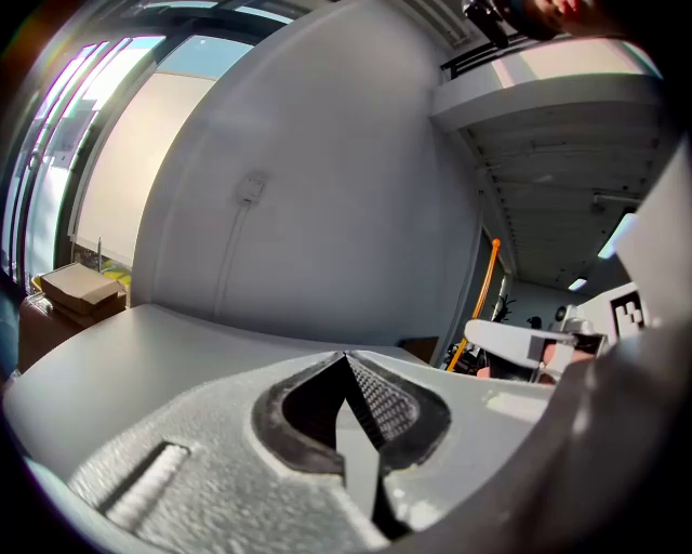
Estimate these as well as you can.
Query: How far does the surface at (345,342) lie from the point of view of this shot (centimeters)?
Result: approximately 83.2 cm
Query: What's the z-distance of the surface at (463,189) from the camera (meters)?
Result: approximately 1.237 m
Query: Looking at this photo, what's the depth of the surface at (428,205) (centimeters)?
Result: approximately 99.1 cm
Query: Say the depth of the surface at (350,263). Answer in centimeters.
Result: approximately 77.0 cm
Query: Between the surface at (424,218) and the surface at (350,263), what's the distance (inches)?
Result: approximately 24.7 in
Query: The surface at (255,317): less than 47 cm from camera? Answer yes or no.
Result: no
